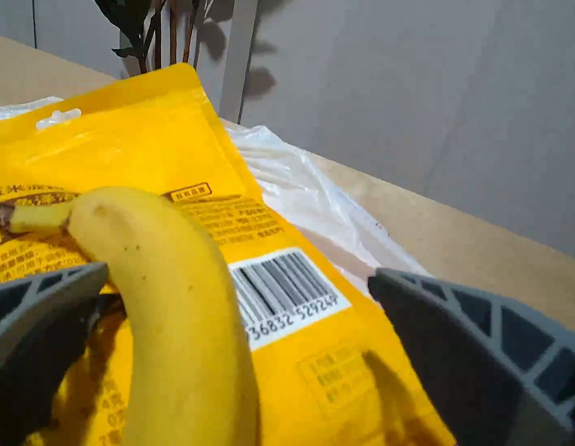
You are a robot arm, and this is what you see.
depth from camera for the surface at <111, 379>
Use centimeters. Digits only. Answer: 11.2
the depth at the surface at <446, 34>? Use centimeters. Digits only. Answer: 119.0
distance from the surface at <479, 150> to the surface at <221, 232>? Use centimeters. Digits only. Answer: 121.0
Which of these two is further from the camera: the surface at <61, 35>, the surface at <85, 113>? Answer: surface at <61, 35>
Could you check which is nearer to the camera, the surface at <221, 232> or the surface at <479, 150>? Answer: surface at <221, 232>
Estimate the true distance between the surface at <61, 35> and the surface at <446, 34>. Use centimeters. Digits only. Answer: 174.5
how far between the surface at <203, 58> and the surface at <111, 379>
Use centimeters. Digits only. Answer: 140.9
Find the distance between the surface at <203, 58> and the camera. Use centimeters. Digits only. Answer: 134.5
